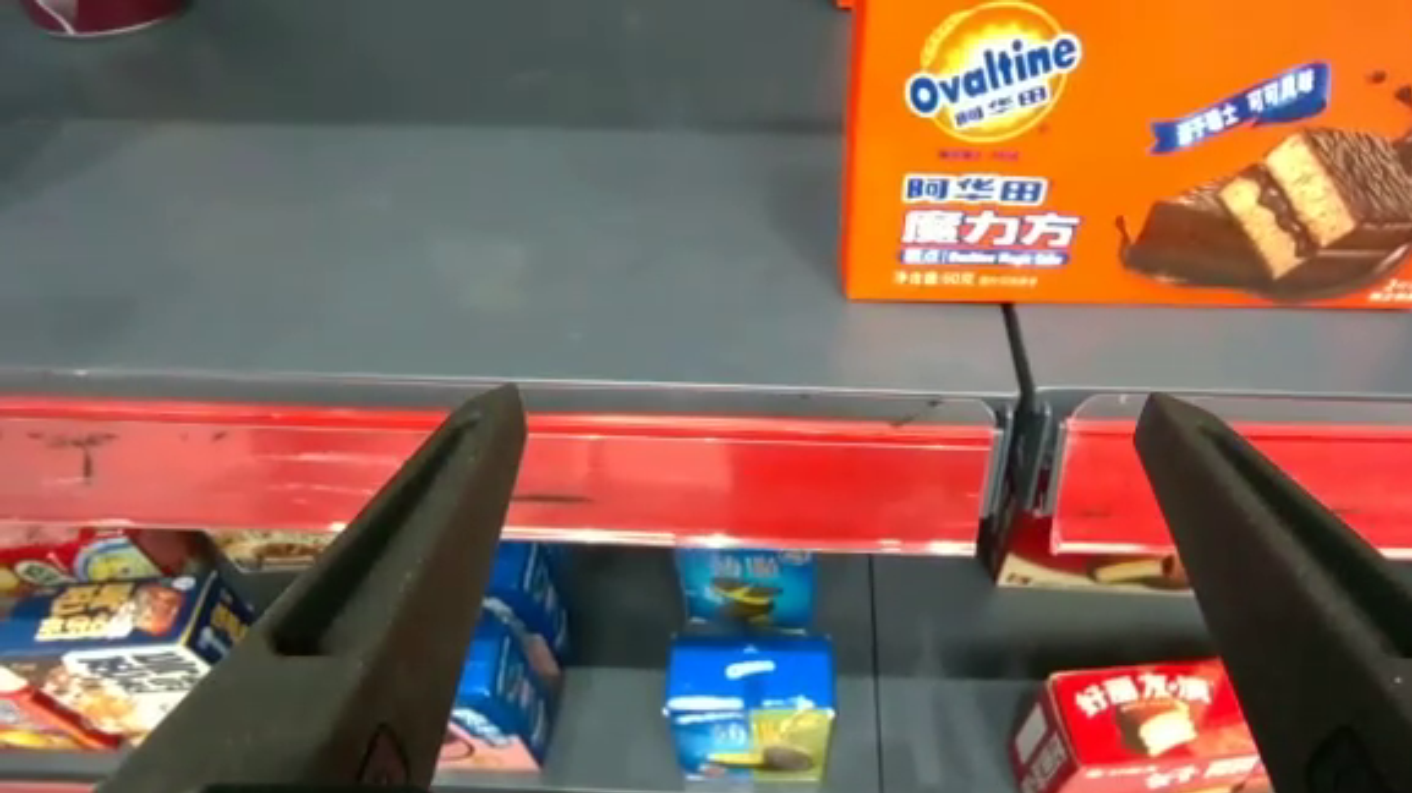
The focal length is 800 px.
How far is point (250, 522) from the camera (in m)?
0.243
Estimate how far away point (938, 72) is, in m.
0.193
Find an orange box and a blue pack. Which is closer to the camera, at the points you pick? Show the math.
Orange box: pixel (1161, 150), depth ≈ 20.5 cm
Blue pack: pixel (752, 686), depth ≈ 47.9 cm
Comparison: 20.5 < 47.9
Closer: orange box
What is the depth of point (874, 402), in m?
0.224
